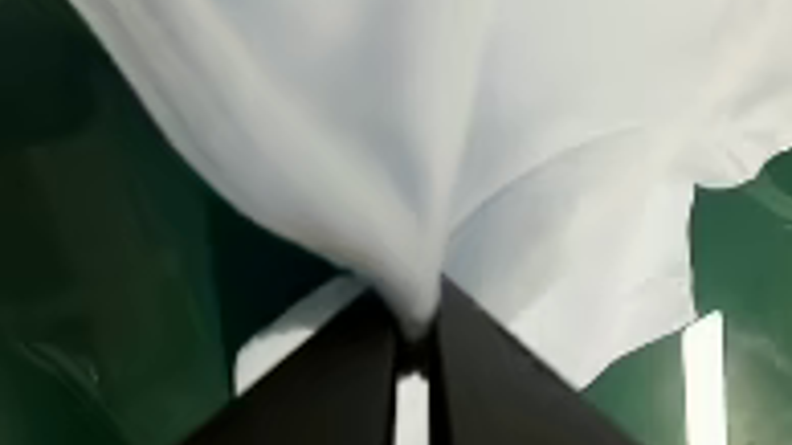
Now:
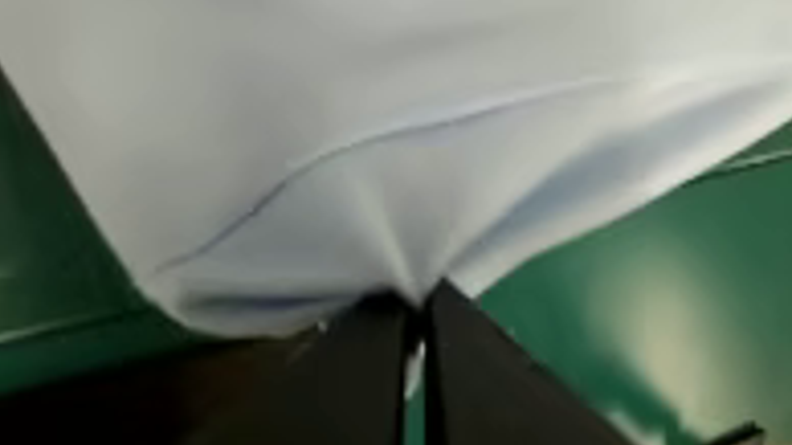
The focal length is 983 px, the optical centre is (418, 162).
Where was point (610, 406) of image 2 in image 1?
out of view
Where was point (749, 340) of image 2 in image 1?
out of view
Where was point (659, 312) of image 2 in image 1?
out of view
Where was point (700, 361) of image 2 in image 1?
out of view
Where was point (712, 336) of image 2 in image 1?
out of view
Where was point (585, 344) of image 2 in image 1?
out of view
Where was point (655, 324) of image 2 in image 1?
out of view
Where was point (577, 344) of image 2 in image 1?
out of view
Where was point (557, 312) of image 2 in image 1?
out of view
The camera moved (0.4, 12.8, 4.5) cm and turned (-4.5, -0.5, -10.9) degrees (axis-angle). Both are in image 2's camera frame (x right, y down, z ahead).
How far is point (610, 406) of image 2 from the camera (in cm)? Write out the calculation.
Same point in image 1: out of view, so can't triangulate
Depth ≈ 41.5 cm
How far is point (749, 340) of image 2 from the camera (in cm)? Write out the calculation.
Same point in image 1: out of view, so can't triangulate
Depth ≈ 43.9 cm
